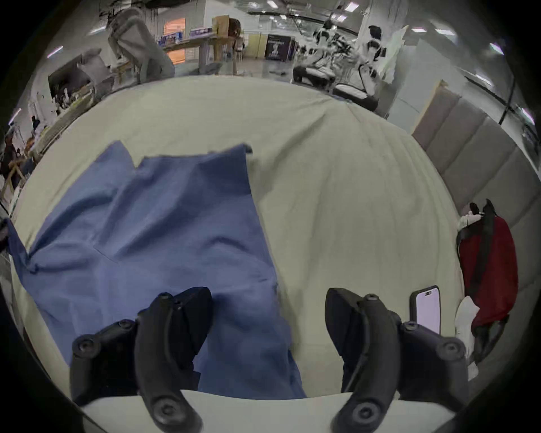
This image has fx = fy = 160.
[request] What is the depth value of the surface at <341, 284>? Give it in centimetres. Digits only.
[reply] 14.1
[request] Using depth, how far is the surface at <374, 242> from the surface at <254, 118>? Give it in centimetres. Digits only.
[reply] 30.4
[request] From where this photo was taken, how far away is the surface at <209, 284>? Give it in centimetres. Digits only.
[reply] 12.4
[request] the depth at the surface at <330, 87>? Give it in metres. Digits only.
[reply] 2.304
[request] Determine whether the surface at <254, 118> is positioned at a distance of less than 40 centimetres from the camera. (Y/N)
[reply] Y
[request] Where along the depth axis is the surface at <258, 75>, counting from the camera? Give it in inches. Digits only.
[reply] 95.2
